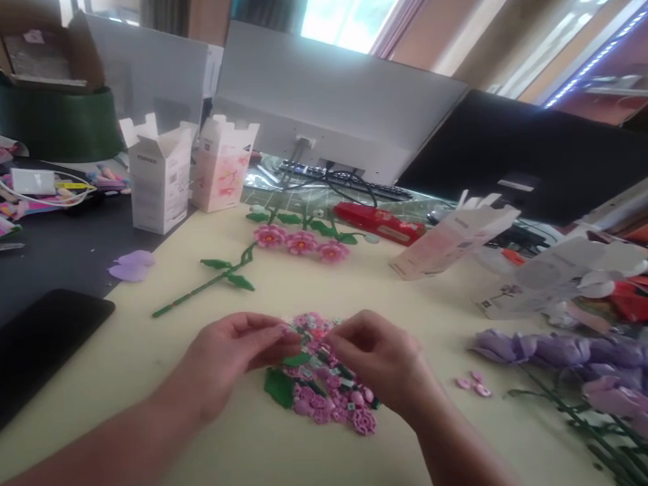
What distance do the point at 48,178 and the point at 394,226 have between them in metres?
0.666

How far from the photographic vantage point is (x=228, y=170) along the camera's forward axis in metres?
0.496

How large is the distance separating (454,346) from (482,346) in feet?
0.118

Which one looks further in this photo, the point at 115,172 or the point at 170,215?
the point at 115,172

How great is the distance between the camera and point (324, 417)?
0.305m

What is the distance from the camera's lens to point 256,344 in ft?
0.848

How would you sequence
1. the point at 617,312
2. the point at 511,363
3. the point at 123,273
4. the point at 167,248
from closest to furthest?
1. the point at 123,273
2. the point at 167,248
3. the point at 511,363
4. the point at 617,312

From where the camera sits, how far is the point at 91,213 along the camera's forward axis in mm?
440

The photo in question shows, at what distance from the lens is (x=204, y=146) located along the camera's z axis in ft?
1.462

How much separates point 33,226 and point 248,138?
0.397 m

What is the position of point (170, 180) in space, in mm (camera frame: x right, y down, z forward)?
(-222, -119, 373)

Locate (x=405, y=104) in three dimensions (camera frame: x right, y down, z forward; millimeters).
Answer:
(180, -420, 671)

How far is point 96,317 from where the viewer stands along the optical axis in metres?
0.288

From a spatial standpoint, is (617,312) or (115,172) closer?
(115,172)

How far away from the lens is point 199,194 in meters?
0.513

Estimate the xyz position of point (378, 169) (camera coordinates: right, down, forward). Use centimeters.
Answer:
(14.1, -26.1, 78.4)

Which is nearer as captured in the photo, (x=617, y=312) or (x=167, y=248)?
(x=167, y=248)

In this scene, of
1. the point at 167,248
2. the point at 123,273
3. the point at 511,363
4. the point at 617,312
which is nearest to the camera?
the point at 123,273

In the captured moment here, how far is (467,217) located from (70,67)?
35.99 inches

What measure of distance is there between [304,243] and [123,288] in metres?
0.295

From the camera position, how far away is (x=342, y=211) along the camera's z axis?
69.6 cm

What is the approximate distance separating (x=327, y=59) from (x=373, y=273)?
24.29 inches

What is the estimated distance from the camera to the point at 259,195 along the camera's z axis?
67.7 centimetres
